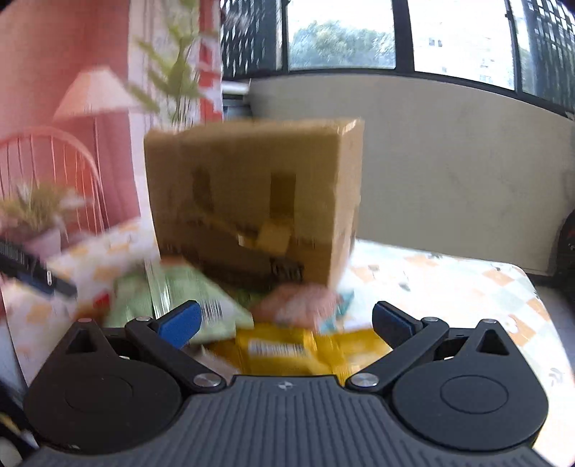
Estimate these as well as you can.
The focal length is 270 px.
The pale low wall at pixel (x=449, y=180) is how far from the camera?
roughly 1226 mm

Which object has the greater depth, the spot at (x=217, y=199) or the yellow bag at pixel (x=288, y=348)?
the spot at (x=217, y=199)

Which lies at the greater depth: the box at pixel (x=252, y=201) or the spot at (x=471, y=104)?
the spot at (x=471, y=104)

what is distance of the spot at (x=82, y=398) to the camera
roughly 39 mm

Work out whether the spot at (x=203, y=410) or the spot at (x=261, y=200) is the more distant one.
the spot at (x=261, y=200)

